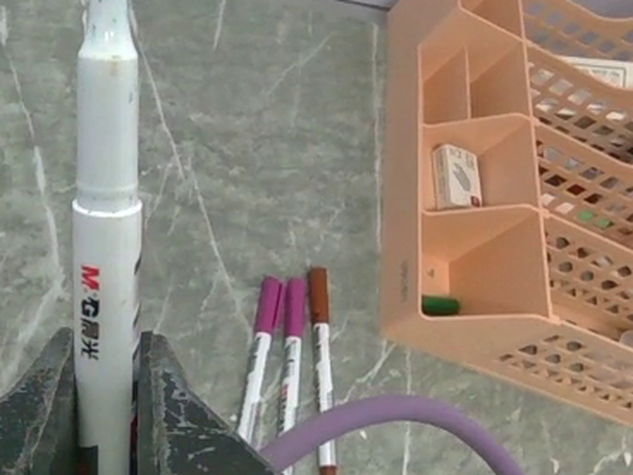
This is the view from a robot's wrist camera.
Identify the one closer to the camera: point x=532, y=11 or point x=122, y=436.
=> point x=122, y=436
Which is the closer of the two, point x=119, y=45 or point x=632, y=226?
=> point x=119, y=45
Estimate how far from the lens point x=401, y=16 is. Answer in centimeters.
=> 67.9 cm
